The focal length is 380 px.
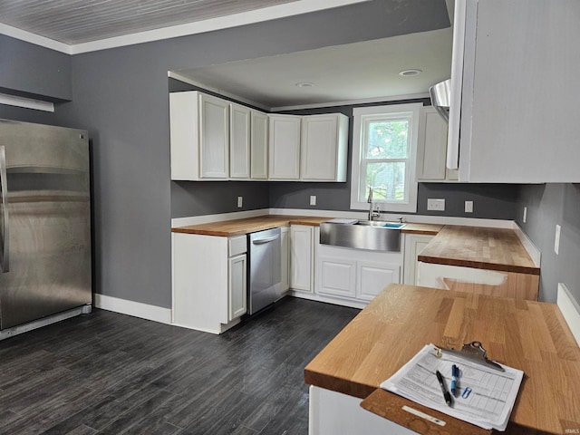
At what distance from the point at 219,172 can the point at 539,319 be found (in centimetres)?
275

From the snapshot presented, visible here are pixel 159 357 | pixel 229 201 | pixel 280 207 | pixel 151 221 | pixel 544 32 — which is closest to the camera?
pixel 544 32

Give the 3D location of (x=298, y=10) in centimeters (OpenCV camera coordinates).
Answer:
(6, -146, 269)

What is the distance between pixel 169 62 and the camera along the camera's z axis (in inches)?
128

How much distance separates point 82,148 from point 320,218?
2533 mm

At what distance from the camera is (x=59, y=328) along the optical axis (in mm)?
3312

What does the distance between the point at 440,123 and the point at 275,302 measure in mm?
2413

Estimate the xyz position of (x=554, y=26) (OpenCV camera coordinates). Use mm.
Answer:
(490, -354, 706)

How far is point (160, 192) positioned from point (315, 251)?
1677mm

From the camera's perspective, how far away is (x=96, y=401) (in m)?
2.22

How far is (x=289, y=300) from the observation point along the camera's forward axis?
4.18 metres

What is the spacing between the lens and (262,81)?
3.56 m

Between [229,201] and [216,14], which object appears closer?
[216,14]

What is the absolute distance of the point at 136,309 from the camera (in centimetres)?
363

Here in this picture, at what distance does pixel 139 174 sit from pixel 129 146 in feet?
0.94

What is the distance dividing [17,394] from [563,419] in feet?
9.00

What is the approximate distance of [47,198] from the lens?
3270 mm

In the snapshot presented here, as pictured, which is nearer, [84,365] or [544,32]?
[544,32]

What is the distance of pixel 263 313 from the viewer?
3.75m

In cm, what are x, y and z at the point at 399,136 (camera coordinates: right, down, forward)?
(122, -90, 424)

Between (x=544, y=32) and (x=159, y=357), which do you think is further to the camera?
(x=159, y=357)

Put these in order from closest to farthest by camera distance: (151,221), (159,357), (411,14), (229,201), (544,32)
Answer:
(544,32), (411,14), (159,357), (151,221), (229,201)

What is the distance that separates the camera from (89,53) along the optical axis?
367cm
